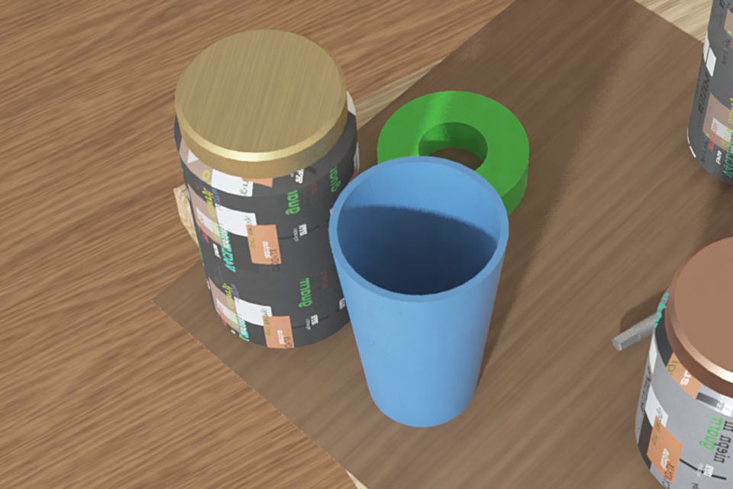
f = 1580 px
Q1. From the camera, how far is the jar at pixel (268, 181)?
[a] 59.1cm [b] 36.5cm
A1. a

Q2. From the camera, how far is the cup at pixel (420, 253)?
[a] 64.4cm [b] 35.3cm [c] 117.5cm [d] 19.4cm
A2. a

Q3. From the camera, how far is the surface at (325, 0)?
[a] 195.2cm [b] 107.8cm
A3. a

Q4. From the camera, how far is the surface at (305, 68)?
[a] 60.1cm [b] 85.8cm
A4. a

